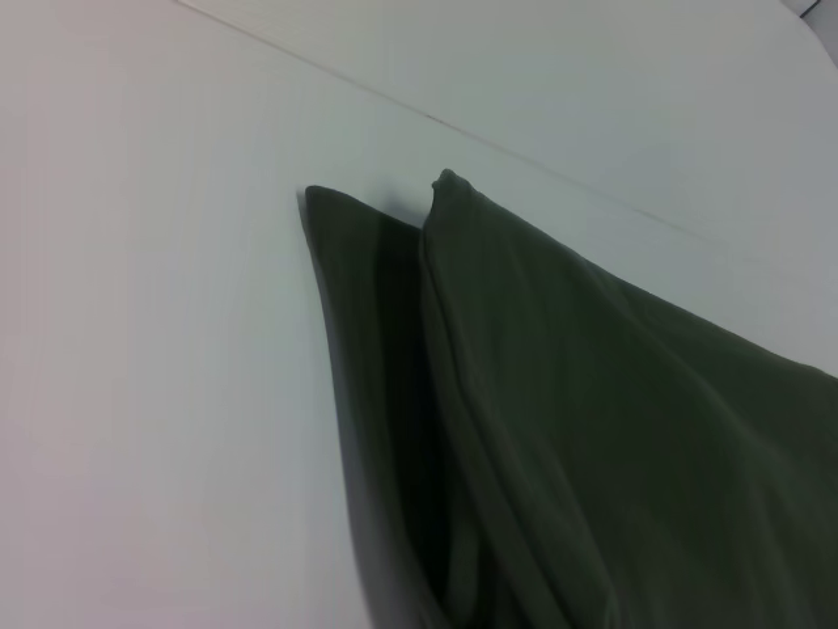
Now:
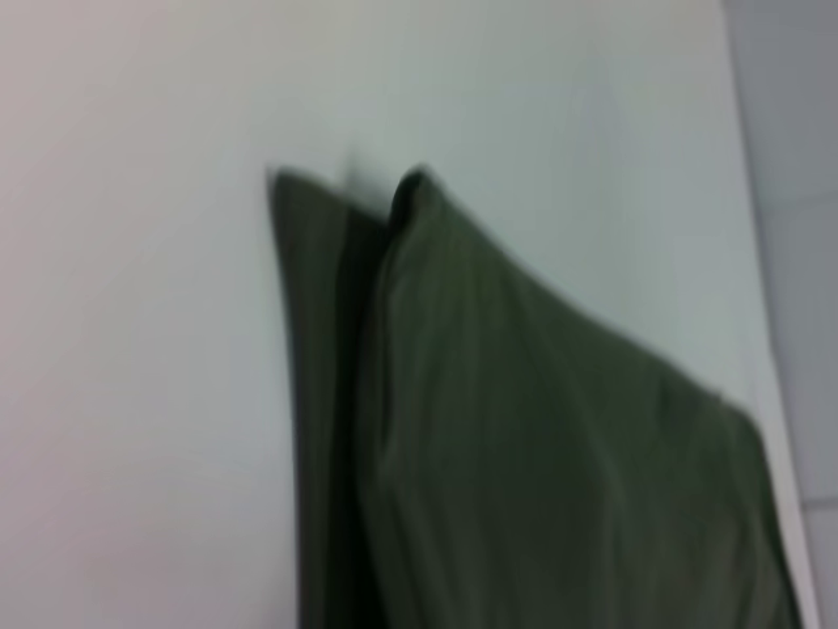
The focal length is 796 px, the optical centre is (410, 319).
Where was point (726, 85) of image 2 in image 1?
out of view
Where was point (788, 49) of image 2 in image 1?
out of view
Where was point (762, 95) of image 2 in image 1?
out of view
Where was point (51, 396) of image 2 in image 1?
out of view
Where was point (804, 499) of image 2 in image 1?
out of view
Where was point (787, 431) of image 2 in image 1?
out of view
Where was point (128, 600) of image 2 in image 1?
out of view
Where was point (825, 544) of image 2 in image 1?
out of view
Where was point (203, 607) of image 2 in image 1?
out of view
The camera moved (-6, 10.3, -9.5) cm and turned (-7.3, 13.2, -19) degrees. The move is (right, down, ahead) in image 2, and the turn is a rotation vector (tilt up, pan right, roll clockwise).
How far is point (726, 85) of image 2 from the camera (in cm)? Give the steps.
Same point in image 1: out of view, so can't triangulate
Estimated depth ≈ 108.1 cm
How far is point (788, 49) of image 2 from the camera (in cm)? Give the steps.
Same point in image 1: out of view, so can't triangulate
Estimated depth ≈ 111.3 cm
